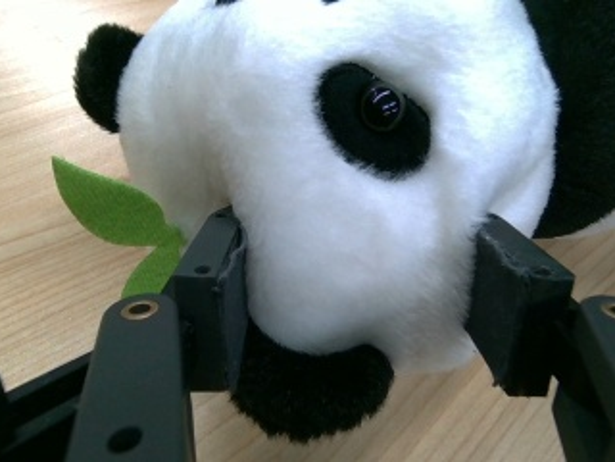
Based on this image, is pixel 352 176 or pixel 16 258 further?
pixel 16 258

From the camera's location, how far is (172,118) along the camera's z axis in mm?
111

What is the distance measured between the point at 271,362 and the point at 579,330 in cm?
5.8

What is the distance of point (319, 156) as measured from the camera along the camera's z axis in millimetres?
91

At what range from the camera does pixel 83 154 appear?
174mm

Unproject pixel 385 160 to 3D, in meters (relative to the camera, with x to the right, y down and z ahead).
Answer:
(0.017, -0.015, 0.092)

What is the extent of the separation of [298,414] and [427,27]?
0.089 meters

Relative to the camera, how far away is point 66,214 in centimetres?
15.7

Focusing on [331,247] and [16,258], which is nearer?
[331,247]

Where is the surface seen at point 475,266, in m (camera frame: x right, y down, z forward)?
(0.036, 0.008, 0.088)

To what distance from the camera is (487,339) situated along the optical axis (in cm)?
8.4

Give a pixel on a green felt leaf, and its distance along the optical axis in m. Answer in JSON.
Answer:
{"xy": [108, 206], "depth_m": 0.130}

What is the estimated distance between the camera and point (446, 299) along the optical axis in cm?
9.0

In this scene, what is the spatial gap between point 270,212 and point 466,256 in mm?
42

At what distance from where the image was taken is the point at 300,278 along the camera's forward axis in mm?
93

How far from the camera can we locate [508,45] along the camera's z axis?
9.2 centimetres

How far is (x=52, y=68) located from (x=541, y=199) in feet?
0.705

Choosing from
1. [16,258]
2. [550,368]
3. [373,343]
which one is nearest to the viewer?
[550,368]
